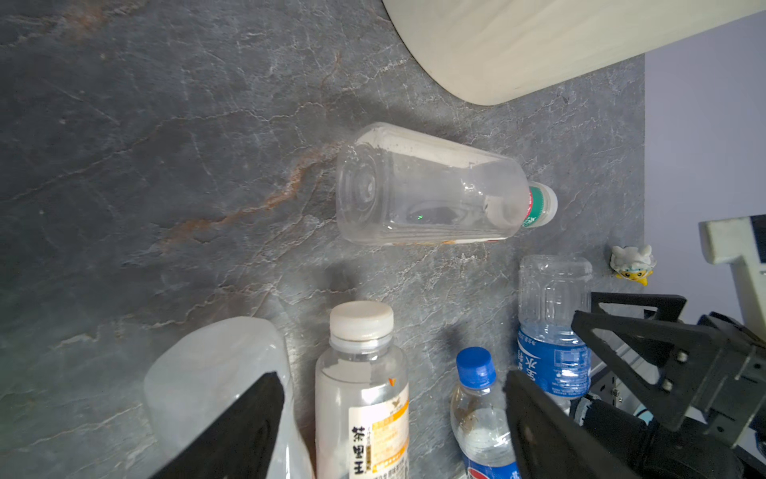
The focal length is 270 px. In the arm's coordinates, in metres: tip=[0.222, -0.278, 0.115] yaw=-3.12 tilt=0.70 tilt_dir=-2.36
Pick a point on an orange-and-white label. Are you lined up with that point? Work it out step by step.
Orange-and-white label: pixel (379, 423)
Spot straight below the gripper: (305, 316)
Offset right in the image ≈ 0.025 m
Offset up in the image ≈ -0.046 m
Image right, in the arm's axes = (cos(yaw), sin(yaw)) = (cos(-3.12), sin(-3.12)) = (-1.000, -0.022)
Image up, in the arm's axes = (-sin(yaw), cos(yaw)) = (0.022, -1.000)
Move = offset right × image right + offset up × image up = 0.025 × (-1.000, -0.022) + (-0.046) × (0.022, -1.000) = (-0.026, 0.045) m
Goal = tip + move = (0.222, -0.278) + (-0.026, 0.045) = (0.196, -0.233) m
Distance to move = √((-0.026)² + 0.045²) = 0.052 m
Lined up (within 0.02 m)? 0.052 ≥ 0.02, so no
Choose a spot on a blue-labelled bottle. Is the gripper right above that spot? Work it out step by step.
Blue-labelled bottle: pixel (477, 406)
Spot straight below the gripper: (305, 316)
Offset right in the image ≈ 0.133 m
Offset up in the image ≈ -0.084 m
Image right, in the arm's axes = (cos(yaw), sin(yaw)) = (cos(-3.12), sin(-3.12)) = (-1.000, -0.022)
Image up, in the arm's axes = (-sin(yaw), cos(yaw)) = (0.022, -1.000)
Move = offset right × image right + offset up × image up = 0.133 × (-1.000, -0.022) + (-0.084) × (0.022, -1.000) = (-0.135, 0.081) m
Goal = tip + move = (0.222, -0.278) + (-0.135, 0.081) = (0.087, -0.197) m
Distance to move = √((-0.135)² + 0.081²) = 0.157 m
Lined up (within 0.02 m)? 0.157 ≥ 0.02, so no
